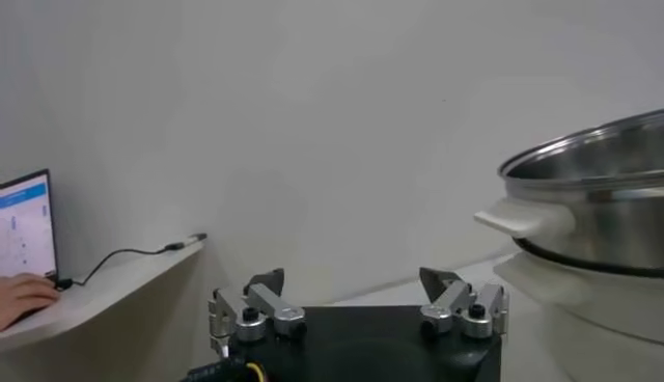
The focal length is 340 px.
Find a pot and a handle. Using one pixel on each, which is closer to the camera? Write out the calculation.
Pot: at (579, 211), depth ≈ 24.6 cm
Handle: at (520, 218), depth ≈ 27.4 cm
Depths: 24.6 < 27.4
Closer to the camera: pot
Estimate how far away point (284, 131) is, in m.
0.667
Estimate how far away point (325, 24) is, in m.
0.631
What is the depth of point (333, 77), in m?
0.644
